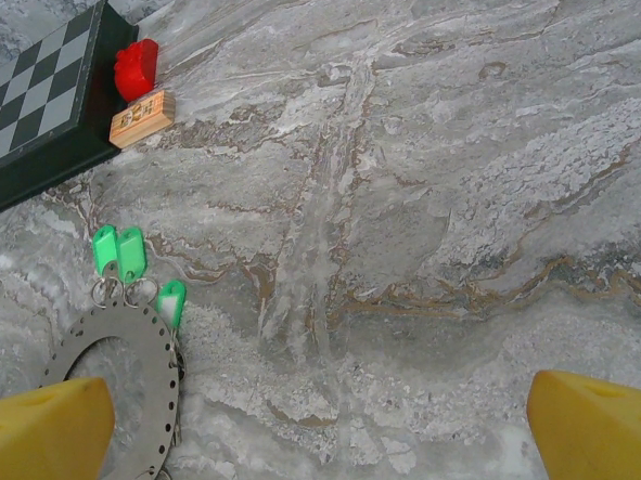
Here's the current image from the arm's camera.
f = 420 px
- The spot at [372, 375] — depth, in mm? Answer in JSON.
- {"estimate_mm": 203}
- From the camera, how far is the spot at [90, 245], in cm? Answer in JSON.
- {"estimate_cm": 33.9}
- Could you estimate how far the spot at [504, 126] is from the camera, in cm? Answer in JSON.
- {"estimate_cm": 22.3}
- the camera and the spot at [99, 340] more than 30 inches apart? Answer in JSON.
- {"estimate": false}
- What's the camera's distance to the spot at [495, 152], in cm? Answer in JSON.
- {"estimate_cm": 21.9}
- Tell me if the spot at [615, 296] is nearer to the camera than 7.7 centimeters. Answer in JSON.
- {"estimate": false}
